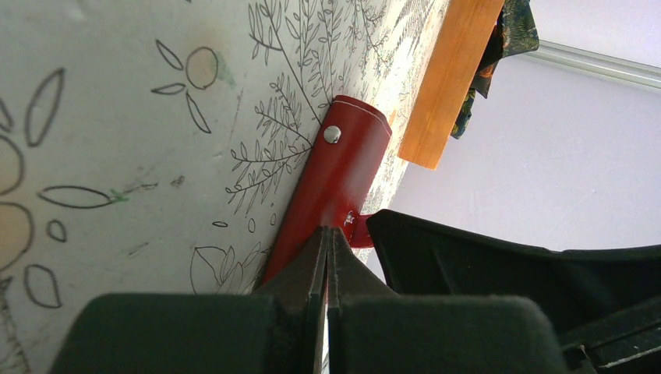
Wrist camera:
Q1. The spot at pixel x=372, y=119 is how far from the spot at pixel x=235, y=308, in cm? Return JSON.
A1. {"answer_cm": 11.1}

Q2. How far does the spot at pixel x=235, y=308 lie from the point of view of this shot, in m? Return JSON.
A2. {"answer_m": 0.033}

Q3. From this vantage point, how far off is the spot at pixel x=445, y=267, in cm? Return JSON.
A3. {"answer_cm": 13.4}

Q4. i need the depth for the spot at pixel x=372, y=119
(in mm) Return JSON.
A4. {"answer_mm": 133}

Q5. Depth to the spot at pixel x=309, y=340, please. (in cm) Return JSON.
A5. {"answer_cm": 5.1}

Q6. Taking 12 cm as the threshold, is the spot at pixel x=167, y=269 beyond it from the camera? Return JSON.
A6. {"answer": false}

